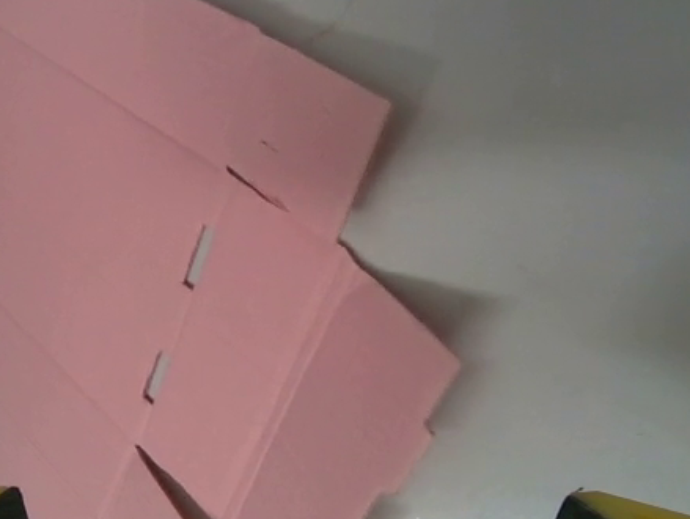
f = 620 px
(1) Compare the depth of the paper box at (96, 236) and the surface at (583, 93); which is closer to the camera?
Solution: the surface at (583, 93)
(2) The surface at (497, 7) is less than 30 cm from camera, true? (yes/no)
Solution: yes
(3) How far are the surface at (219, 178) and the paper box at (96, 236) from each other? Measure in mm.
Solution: roughly 60 mm
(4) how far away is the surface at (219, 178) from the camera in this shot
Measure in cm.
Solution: roughly 17.3 cm
